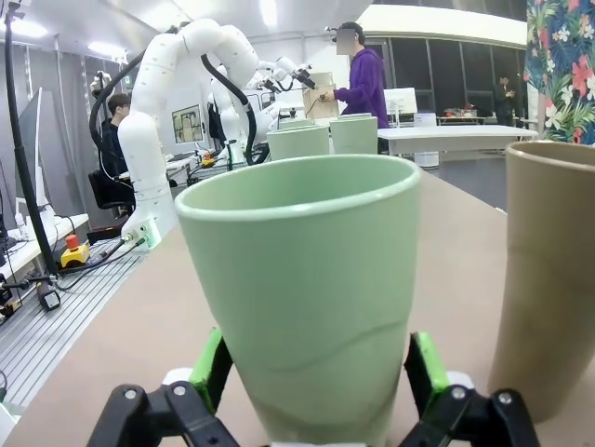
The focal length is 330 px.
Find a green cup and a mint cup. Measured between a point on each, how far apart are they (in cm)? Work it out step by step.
Green cup: pixel (296, 142), depth: about 42.3 cm
Mint cup: pixel (302, 244), depth: about 7.8 cm
Difference across the image: about 12.3 cm
Depth difference = 42.3 - 7.8 = 34.5 cm
Distance = sqrt(difference across the image^2 + depth difference^2) = sqrt(12.3^2 + 34.5^2) = 36.6 cm
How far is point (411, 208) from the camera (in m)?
0.089
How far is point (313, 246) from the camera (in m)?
0.078
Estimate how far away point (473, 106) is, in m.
5.260
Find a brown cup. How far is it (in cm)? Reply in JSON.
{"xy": [546, 337], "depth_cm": 13.2}
